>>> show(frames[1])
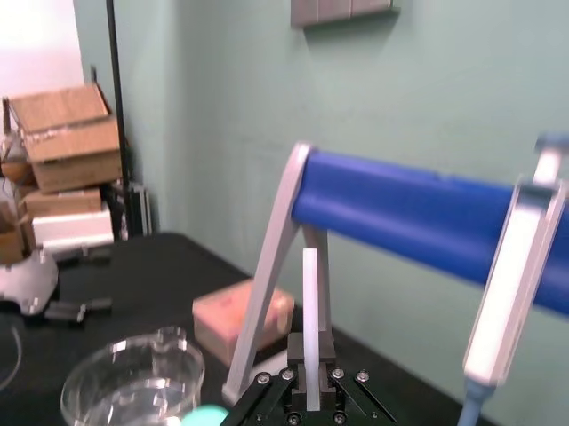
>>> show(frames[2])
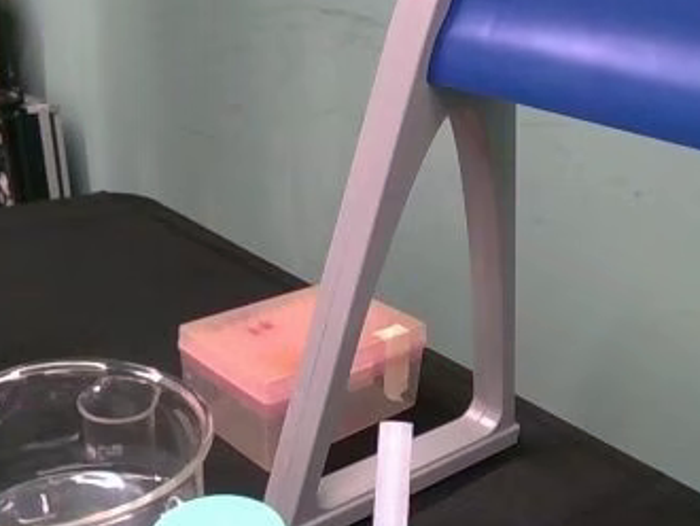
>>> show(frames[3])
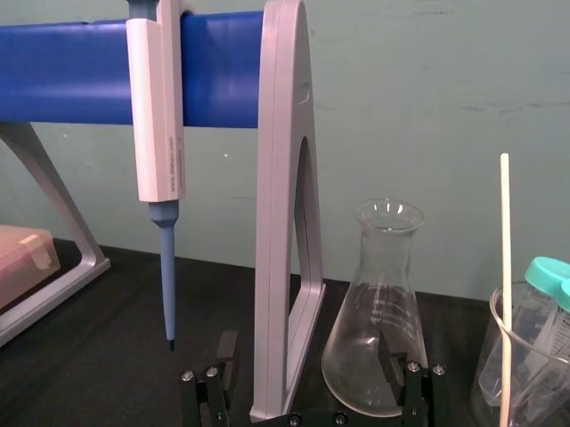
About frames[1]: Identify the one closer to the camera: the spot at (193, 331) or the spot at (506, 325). The spot at (506, 325)
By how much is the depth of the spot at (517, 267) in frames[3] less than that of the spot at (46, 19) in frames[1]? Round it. 59 inches
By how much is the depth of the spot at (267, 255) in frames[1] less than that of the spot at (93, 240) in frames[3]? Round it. 3 inches
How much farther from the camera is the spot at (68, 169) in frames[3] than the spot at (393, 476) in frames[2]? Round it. 27 inches
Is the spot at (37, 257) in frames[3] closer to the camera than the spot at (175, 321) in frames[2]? Yes
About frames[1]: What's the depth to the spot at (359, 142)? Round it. Approximately 30 inches
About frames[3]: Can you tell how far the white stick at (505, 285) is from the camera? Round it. Approximately 9 inches
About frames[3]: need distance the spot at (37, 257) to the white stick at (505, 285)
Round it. Approximately 19 inches
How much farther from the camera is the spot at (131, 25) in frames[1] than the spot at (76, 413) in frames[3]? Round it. 51 inches
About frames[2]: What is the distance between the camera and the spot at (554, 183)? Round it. Approximately 31 inches
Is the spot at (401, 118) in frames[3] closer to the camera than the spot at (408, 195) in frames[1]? No
